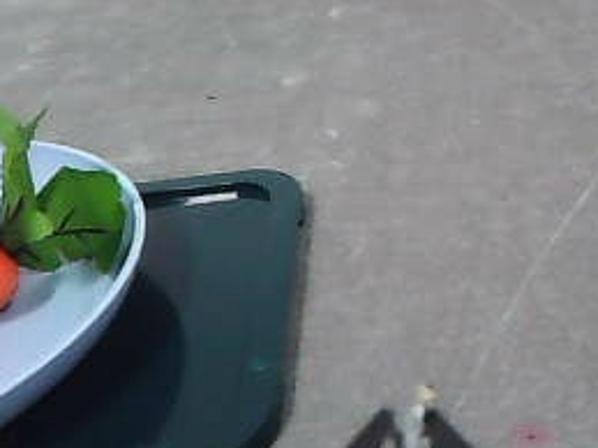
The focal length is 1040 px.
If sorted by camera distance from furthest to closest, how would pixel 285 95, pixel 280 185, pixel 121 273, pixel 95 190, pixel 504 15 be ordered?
pixel 504 15, pixel 285 95, pixel 280 185, pixel 95 190, pixel 121 273

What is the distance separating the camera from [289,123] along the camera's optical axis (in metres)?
0.465

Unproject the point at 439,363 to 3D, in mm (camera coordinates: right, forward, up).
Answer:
(43, 314, -43)

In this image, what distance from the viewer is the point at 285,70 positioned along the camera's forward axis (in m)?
0.514

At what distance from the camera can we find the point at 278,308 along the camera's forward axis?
34.2 centimetres

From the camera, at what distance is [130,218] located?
1.153 feet

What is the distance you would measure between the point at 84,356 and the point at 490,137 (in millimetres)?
187

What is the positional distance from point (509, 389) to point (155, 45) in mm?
332

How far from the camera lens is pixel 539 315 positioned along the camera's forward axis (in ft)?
1.067

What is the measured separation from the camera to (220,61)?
53.4cm

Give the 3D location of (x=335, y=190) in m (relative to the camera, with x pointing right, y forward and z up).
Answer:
(0.015, 0.410, 0.013)

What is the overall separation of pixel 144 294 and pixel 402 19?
247mm

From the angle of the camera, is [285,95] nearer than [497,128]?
No

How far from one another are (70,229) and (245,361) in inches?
3.25

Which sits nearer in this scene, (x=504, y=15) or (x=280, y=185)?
(x=280, y=185)

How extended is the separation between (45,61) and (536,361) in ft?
1.169

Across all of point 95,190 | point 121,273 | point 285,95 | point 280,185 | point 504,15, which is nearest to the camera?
point 121,273

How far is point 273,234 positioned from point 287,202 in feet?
0.065

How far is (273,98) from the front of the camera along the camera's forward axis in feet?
1.601

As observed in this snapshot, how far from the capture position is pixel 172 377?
0.325 meters

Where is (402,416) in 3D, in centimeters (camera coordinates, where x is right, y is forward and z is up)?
(3.0, 30.0, -5.6)

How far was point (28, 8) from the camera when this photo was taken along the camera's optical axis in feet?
2.118

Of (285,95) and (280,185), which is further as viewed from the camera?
(285,95)
